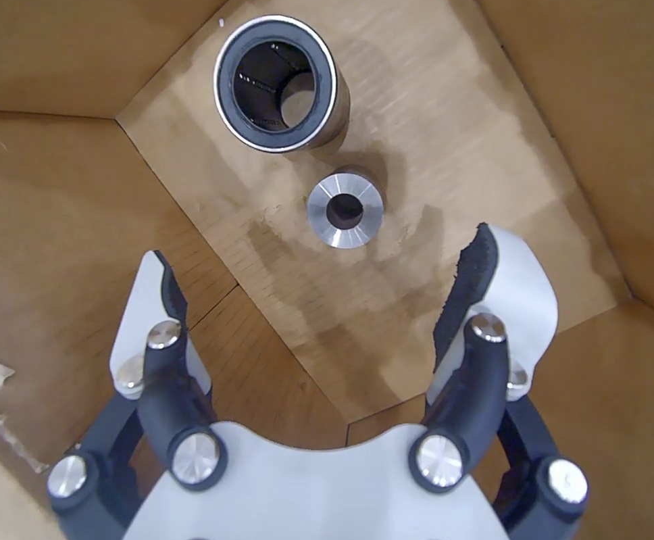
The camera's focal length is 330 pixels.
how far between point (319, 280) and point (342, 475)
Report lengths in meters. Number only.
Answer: 0.166
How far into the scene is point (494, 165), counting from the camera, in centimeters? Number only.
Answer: 17.7
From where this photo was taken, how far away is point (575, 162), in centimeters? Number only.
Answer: 16.1
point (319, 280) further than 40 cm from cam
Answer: no
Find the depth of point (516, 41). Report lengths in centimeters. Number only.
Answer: 13.9
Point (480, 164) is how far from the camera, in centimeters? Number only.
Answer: 17.8
